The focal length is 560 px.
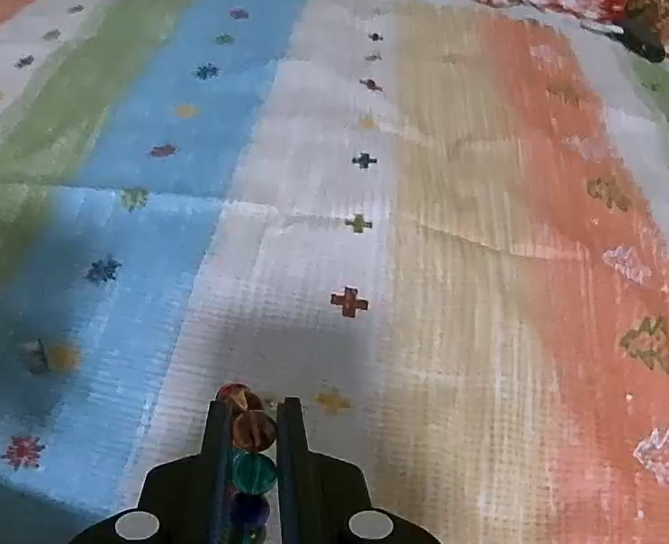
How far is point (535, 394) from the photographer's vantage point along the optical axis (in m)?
0.272

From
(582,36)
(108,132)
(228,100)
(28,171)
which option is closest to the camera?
(28,171)

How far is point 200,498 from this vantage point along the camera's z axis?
0.085 m

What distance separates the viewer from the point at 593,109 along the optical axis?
476mm

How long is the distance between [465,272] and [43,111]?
0.352 m

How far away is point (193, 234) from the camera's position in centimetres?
32.3

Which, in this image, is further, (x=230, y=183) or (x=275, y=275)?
(x=230, y=183)

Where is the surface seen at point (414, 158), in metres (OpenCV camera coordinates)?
(0.058, -0.080, 0.387)

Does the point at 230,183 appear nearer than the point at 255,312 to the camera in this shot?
No

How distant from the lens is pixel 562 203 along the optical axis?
0.372 meters

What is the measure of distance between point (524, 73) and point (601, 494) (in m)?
0.404

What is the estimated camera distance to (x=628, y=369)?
28.7cm

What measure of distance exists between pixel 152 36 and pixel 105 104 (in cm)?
12.3

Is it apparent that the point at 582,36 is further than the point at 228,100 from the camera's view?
Yes

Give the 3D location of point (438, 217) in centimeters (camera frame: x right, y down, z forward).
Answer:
(6.7, -3.4, 34.7)

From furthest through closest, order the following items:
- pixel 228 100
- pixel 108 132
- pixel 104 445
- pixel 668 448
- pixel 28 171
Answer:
pixel 228 100 → pixel 108 132 → pixel 28 171 → pixel 668 448 → pixel 104 445

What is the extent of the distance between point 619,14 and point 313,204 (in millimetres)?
598

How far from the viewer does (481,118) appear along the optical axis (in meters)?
0.437

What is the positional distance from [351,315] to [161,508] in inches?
8.44

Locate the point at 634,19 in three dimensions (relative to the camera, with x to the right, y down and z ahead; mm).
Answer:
(429, -349, 634)

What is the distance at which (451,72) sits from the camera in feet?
1.590

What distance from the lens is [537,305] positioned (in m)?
0.309

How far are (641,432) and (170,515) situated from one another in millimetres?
273
